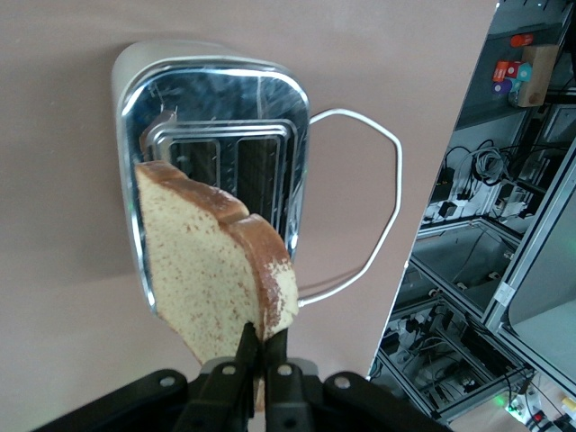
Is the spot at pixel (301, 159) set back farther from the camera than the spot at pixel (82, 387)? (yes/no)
No

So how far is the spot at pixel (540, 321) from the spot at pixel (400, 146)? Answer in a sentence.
The straight-line distance between the spot at pixel (540, 321) and the spot at pixel (400, 146) is 121.3 centimeters.

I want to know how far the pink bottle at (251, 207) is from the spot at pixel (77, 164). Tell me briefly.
There isn't a pink bottle in this view.

